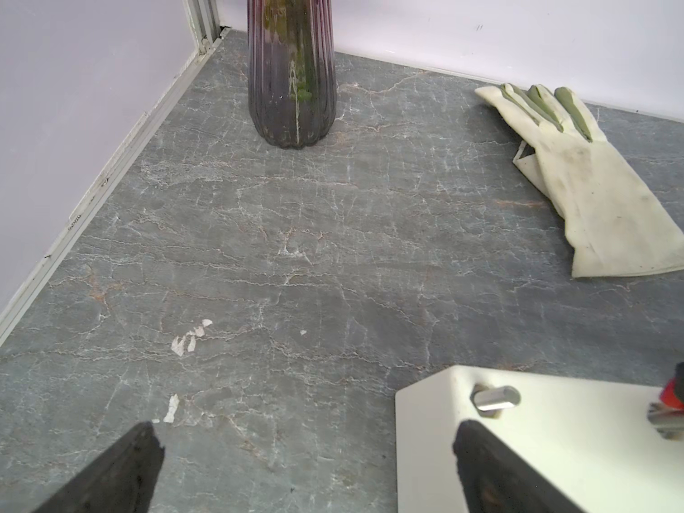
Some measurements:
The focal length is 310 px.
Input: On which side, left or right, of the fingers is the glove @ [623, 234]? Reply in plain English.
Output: Measured against the claw, the glove lies right.
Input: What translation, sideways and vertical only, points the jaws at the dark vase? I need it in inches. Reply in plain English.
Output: For the TCP to aim directly at the dark vase, the required in-plane correction is 0.3 inches to the left and 4.8 inches up.
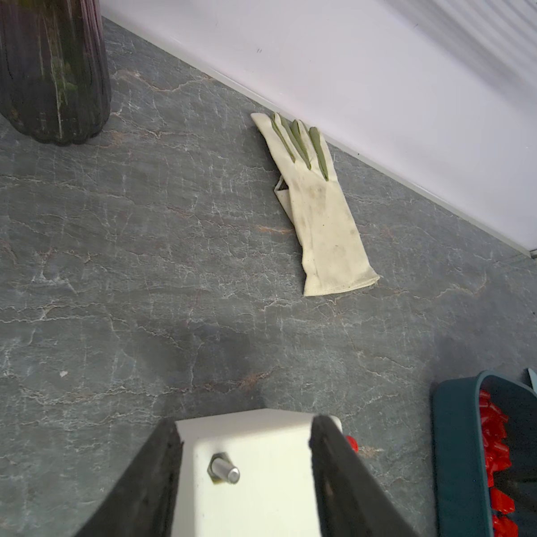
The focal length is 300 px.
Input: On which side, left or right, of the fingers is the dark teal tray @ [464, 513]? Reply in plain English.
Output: Measured against the claw, the dark teal tray lies right.
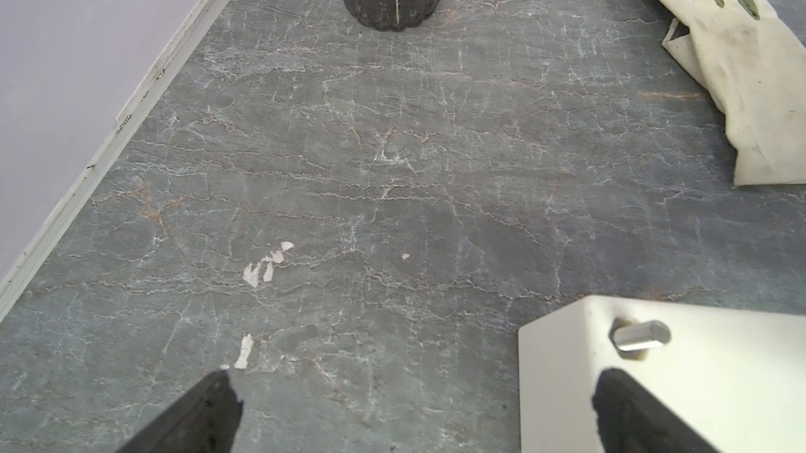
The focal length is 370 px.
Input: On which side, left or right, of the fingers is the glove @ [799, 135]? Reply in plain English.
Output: Measured against the claw, the glove lies right.
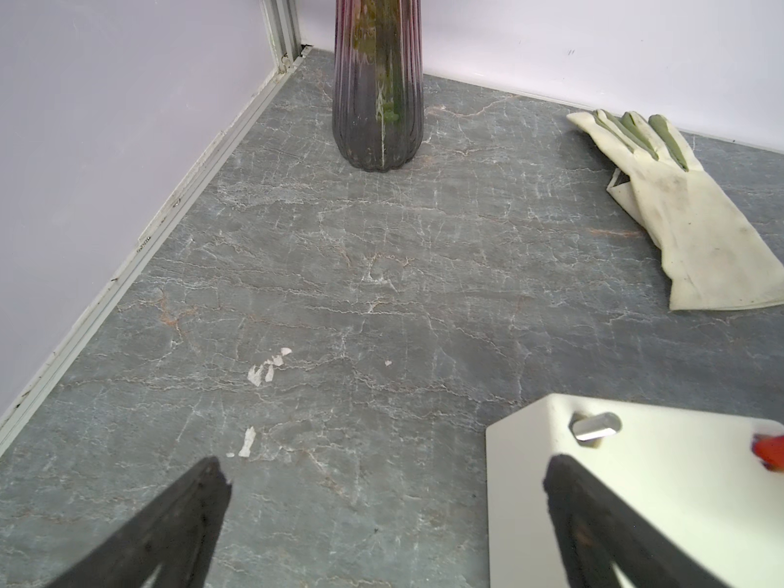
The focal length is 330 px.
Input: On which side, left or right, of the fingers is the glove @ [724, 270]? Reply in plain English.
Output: Measured against the claw, the glove lies right.
